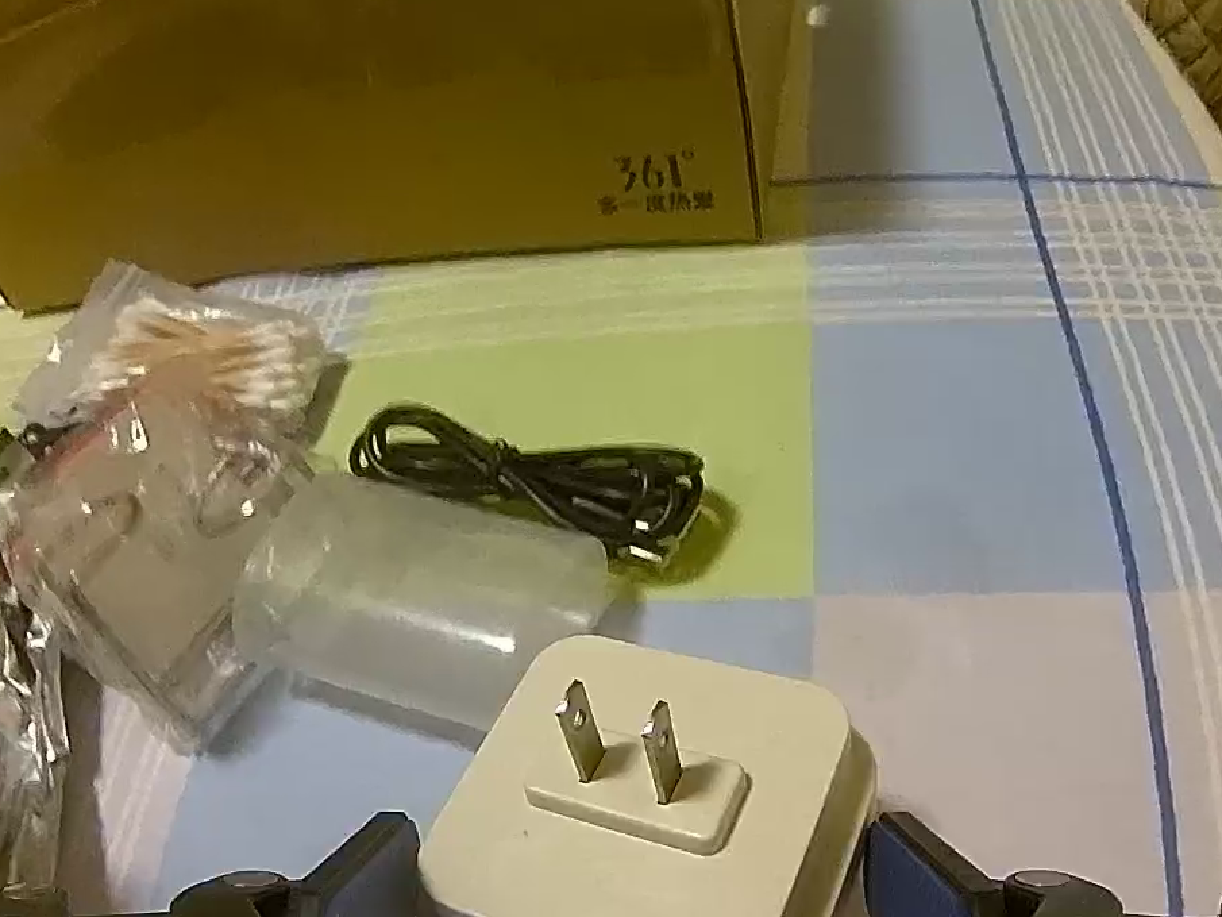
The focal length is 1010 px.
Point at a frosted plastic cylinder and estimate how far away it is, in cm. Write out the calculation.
Position in the image: (432, 603)
Endpoints: (390, 705), (453, 503)
Size in the image = sqrt((453 - 390)^2 + (705 - 503)^2) = 212 px
Real size: about 4.7 cm
Distance from the camera = focal length * real size / size in the image = 1010 * 4.7 / 212 = 22.4 cm
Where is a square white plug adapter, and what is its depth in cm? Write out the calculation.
Position in the image: (648, 873)
Endpoints: (453, 791), (834, 907)
Size in the image = sqrt((834 - 453)^2 + (907 - 791)^2) = 398 px
Real size: about 5.3 cm
Distance from the camera = focal length * real size / size in the image = 1010 * 5.3 / 398 = 13.4 cm
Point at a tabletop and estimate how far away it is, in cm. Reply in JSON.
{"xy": [986, 467], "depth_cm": 24.2}
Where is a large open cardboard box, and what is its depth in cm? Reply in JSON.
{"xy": [378, 89], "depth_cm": 27.2}
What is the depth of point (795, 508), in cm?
24.5
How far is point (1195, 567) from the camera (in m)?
0.214
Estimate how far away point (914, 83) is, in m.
0.357
